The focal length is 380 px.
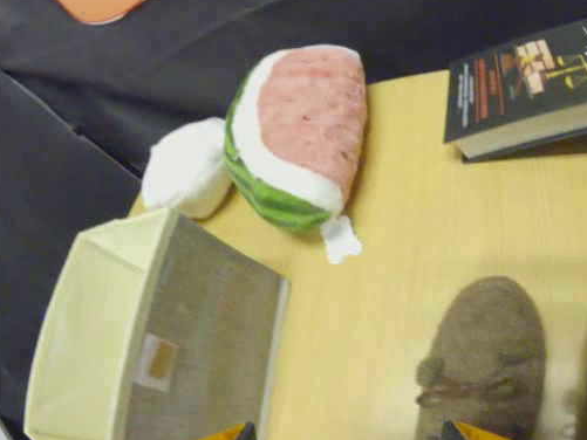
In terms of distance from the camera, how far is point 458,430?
0.11m

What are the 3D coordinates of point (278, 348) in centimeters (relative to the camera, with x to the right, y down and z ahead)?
(-1.8, 14.3, 35.2)

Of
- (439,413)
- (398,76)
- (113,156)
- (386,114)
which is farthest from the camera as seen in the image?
(113,156)

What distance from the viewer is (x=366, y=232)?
15.08 inches

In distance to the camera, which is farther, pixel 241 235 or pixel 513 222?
pixel 241 235

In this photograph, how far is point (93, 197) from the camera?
96.8cm

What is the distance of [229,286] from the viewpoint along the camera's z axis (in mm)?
326

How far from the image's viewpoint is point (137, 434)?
20.3 cm

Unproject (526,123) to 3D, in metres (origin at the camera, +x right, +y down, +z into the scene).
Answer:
(0.201, -0.107, 0.281)

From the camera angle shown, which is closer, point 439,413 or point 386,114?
point 439,413

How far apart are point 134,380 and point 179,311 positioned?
0.07 metres

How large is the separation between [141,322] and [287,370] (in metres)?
0.16

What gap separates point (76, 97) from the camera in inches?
32.92

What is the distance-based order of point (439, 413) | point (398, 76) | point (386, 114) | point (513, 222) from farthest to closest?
point (398, 76) → point (386, 114) → point (513, 222) → point (439, 413)

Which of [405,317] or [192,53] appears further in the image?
[192,53]

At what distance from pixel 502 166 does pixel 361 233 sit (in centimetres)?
16.7

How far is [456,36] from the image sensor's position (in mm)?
511

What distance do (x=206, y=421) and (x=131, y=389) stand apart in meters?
0.09

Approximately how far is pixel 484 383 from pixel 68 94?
1100mm

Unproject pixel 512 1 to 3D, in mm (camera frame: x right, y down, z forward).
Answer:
(307, -408, 412)

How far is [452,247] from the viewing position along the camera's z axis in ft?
1.04

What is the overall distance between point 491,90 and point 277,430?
1.451 feet

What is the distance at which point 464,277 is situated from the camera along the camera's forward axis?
0.957ft
